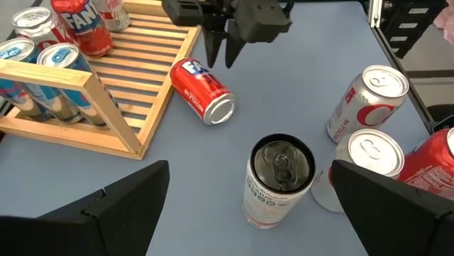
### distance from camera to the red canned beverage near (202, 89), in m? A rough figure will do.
0.35 metres.

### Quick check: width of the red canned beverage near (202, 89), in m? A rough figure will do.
0.06 metres.

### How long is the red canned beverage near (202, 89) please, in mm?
124 millimetres.

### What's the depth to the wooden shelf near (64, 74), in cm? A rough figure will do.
23 centimetres.

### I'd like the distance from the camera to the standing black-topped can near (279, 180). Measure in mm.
191 millimetres.

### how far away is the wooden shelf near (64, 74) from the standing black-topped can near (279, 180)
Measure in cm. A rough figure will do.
23 centimetres.

